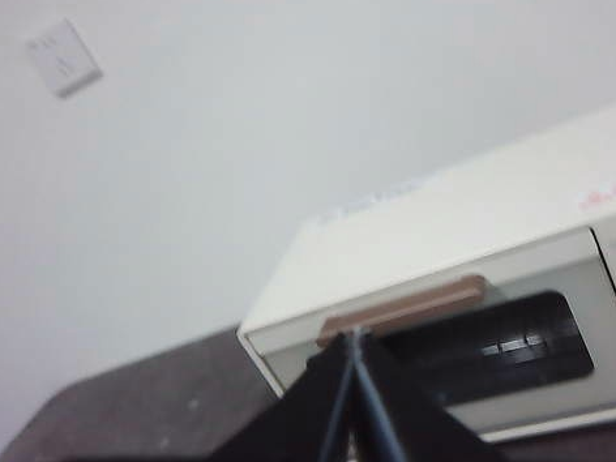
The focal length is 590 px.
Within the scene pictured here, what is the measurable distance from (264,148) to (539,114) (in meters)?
0.387

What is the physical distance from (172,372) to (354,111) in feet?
1.723

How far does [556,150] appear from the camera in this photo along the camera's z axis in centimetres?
50.0

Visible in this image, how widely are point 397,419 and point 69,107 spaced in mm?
903

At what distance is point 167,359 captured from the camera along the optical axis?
3.466 ft

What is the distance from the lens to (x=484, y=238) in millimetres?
428

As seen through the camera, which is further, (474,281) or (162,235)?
(162,235)

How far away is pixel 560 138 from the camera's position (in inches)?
20.34

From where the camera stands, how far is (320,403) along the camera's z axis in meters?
0.095

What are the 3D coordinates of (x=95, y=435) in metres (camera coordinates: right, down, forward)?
(-0.322, 0.313, 0.937)

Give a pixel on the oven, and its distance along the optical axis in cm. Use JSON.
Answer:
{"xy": [518, 274], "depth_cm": 40.9}

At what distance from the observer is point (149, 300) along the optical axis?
105.0 centimetres

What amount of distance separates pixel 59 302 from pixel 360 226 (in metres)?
0.714

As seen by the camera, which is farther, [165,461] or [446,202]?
[446,202]

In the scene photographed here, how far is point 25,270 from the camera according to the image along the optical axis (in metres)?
1.061

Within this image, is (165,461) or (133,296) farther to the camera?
(133,296)

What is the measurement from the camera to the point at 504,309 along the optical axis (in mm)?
431

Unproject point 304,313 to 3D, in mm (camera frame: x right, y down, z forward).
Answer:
(-3, 67, 477)
